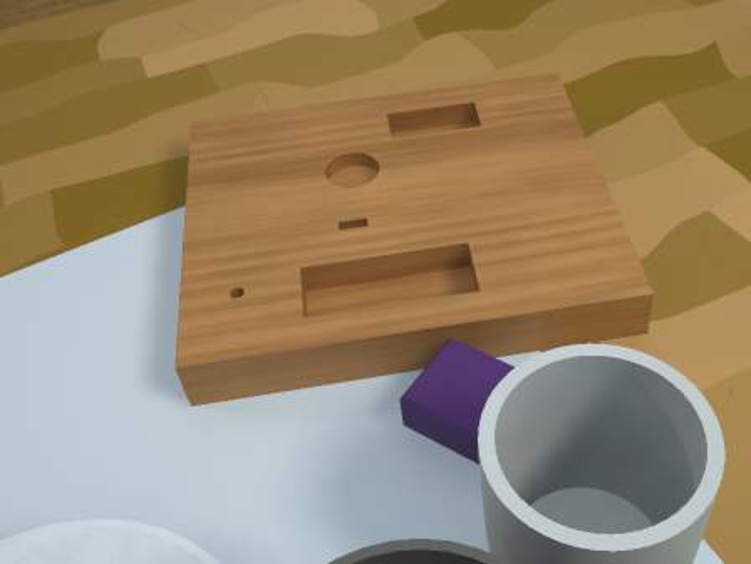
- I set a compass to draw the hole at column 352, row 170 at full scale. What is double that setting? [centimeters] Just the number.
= 2.6
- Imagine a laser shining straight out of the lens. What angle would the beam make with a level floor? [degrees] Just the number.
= 46
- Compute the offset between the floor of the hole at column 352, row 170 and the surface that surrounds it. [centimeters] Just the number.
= 0.8
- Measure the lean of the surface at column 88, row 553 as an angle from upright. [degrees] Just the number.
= 57
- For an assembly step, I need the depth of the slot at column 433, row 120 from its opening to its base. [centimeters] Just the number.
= 1.2
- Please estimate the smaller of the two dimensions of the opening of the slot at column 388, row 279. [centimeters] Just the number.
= 3.0
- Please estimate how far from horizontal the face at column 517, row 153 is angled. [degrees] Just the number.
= 0
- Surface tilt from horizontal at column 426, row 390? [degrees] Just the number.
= 0
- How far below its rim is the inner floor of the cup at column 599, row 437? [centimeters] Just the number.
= 7.3
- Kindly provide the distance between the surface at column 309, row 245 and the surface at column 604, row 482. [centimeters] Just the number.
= 16.5
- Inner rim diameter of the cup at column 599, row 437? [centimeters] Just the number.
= 6.1
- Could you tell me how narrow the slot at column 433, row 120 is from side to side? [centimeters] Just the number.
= 2.1
